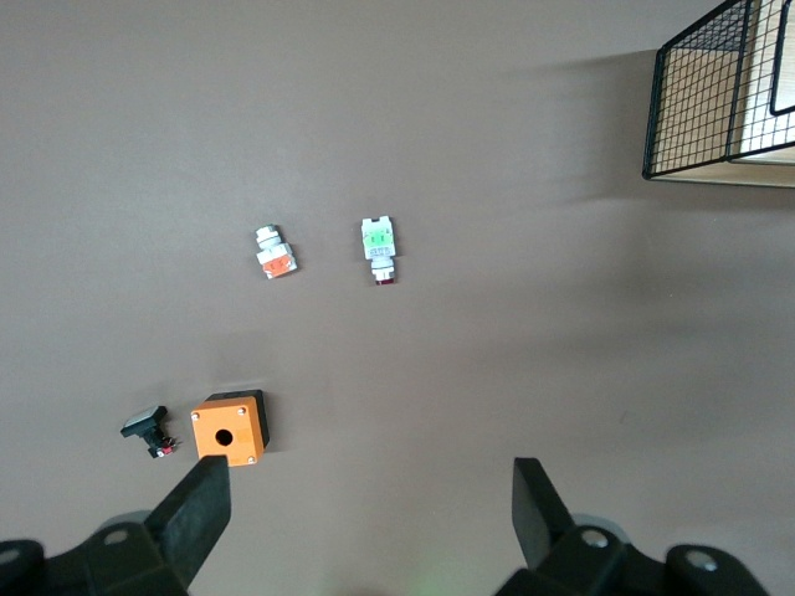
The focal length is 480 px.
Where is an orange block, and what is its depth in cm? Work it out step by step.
Position in the image: (230, 425)
Edges: (194, 433), (266, 426)
Span in pixels = sqrt((266 - 194)^2 + (433 - 426)^2) = 72 px
Physical span: about 8.7 cm
Depth = focal length * physical span / span in pixels = 480 * 8.7 / 72 = 58.0 cm
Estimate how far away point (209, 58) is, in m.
0.587
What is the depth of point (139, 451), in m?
0.659
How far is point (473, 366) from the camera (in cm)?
64.7
